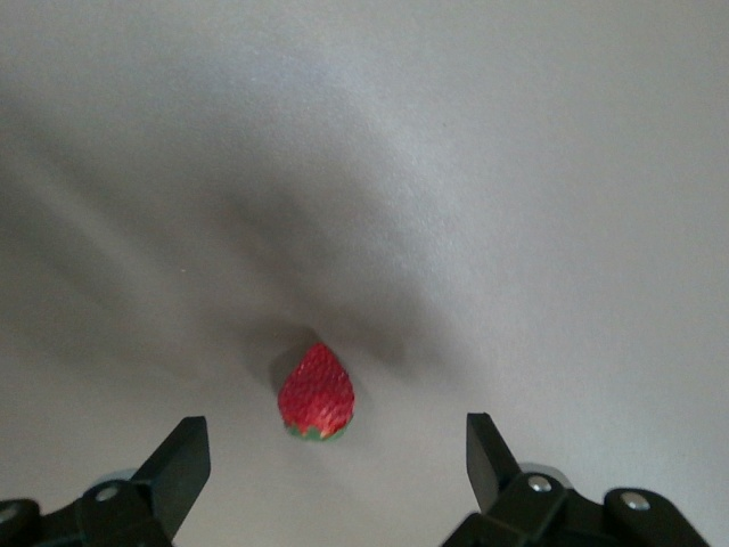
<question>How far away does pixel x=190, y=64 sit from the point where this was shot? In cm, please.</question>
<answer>16.0 cm</answer>
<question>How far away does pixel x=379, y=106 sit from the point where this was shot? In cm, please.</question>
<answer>16.8 cm</answer>
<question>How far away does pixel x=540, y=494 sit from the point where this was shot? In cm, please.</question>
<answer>10.2 cm</answer>
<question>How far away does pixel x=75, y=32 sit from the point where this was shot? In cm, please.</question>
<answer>15.5 cm</answer>
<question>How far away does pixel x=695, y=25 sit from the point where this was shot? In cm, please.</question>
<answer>17.2 cm</answer>
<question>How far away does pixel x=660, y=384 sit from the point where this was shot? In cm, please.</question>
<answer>20.3 cm</answer>
